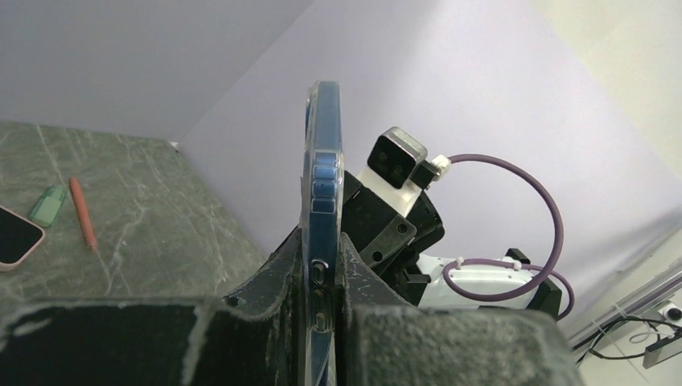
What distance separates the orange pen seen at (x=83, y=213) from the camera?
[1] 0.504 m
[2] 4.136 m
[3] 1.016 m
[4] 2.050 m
1
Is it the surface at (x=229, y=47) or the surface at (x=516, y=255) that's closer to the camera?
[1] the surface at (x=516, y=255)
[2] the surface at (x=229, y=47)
1
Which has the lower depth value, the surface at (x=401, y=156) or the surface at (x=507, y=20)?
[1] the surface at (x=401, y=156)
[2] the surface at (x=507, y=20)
1
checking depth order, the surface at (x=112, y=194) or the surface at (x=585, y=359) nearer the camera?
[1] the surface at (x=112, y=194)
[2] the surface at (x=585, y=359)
1
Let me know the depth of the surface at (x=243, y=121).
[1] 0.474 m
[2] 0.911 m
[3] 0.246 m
2
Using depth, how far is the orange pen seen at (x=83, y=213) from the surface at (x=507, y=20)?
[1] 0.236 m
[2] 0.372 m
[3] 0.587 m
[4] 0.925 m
4
